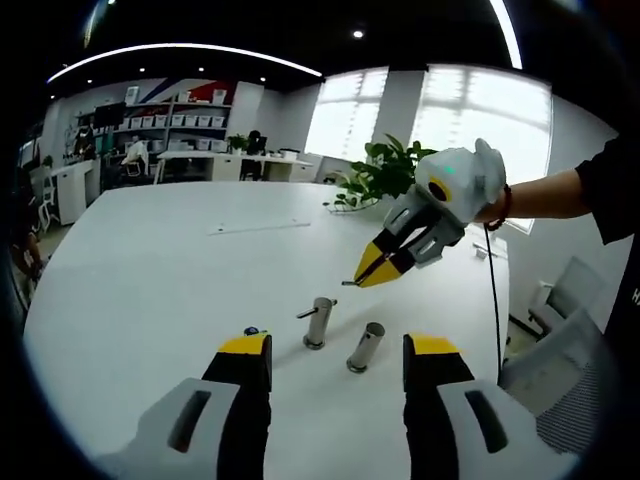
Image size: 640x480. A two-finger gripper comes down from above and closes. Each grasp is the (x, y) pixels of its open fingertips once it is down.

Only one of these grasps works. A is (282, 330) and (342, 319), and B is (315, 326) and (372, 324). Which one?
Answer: A

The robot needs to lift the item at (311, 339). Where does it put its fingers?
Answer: [[282, 329], [342, 319]]

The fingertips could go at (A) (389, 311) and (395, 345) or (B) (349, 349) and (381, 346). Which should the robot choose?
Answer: B

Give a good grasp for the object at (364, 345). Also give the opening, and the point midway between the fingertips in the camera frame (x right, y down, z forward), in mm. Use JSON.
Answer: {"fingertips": [[348, 339], [383, 356]], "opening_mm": 41, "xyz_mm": [34, 109, 200]}

